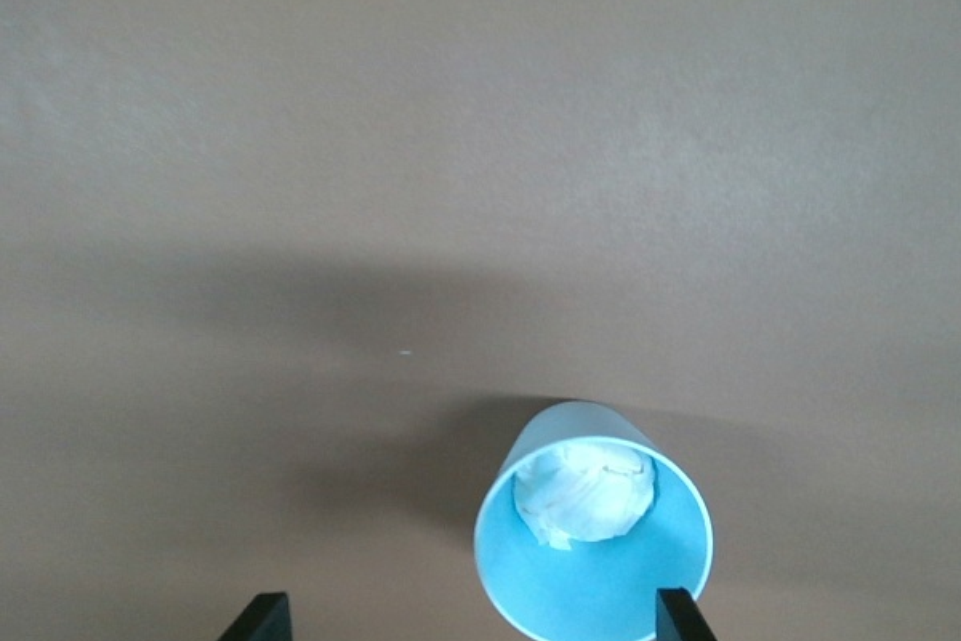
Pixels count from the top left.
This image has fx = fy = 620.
- I need the offset from my fingertips to the brighter cup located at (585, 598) along my own left/right, up/down and forward/back axes. Roughly is fine. Don't use digits.
- Right: four centimetres, down: three centimetres, forward: six centimetres.
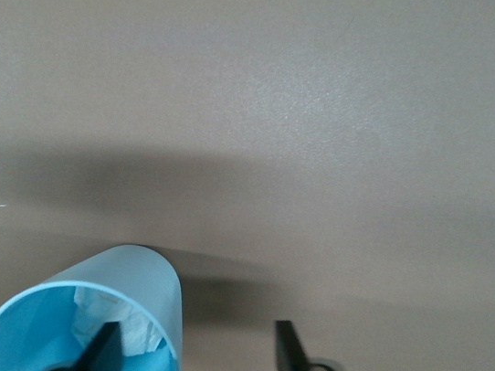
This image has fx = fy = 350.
- I need the offset from my fingertips to the brighter cup along my own left/right, up/down and forward/back axes. Roughly is fine. Don't use digits.
- Left: eight centimetres, down: zero centimetres, back: one centimetre.
